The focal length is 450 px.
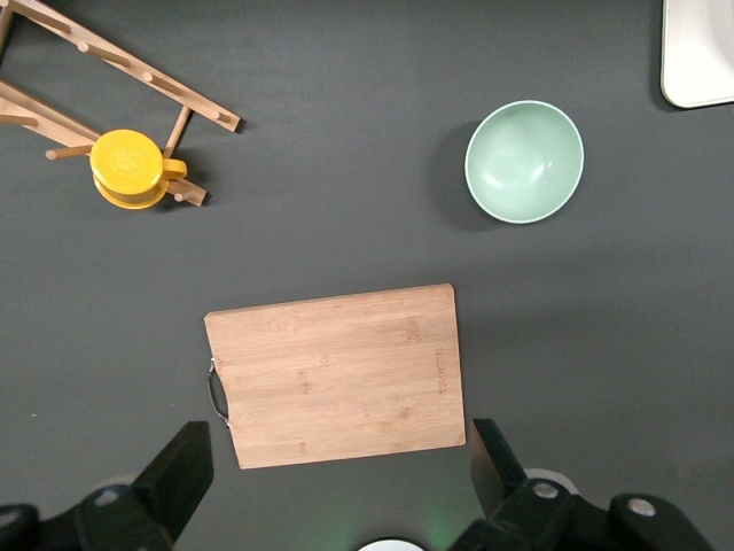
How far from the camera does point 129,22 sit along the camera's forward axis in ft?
1.67

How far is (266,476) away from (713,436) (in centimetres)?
66.3

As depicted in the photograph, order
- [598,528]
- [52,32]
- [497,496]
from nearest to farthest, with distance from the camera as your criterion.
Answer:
[598,528]
[497,496]
[52,32]

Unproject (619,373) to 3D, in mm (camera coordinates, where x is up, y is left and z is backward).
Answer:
(-131, -352, -622)

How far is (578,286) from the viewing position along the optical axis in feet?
1.94

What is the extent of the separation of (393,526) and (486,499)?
63.8 centimetres

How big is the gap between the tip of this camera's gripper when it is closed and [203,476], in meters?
0.05

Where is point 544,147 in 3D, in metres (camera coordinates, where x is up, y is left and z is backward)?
(0.159, -0.208, -0.529)

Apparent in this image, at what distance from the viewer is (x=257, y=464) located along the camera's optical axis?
0.65m

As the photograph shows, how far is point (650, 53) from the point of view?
1.714 ft

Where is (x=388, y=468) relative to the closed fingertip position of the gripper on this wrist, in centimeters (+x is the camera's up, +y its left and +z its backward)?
(-21.8, -3.7, -49.5)

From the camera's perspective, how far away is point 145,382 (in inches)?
24.60

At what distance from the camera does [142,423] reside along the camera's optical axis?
2.101 ft

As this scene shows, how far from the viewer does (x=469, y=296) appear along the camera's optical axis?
1.951 feet

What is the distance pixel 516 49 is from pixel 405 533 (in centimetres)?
69.6

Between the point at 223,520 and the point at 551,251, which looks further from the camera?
the point at 223,520

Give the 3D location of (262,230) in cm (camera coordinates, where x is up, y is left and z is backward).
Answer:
(6.5, 14.0, -57.2)

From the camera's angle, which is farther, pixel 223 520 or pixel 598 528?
pixel 223 520

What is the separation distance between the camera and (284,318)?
1.932 feet

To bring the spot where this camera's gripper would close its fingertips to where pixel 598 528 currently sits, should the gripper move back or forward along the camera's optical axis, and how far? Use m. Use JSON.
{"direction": "back", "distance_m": 0.065}

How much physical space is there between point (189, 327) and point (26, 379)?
25.0 cm

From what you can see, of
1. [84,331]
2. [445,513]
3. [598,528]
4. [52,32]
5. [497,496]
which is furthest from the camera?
[445,513]

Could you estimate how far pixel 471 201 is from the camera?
1.850 feet

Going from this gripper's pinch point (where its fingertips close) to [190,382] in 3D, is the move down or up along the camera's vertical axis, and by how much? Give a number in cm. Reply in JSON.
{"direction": "down", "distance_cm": 8.2}

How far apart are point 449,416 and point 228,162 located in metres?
0.45

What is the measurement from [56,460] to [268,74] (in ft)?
2.07

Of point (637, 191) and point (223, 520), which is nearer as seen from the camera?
point (637, 191)
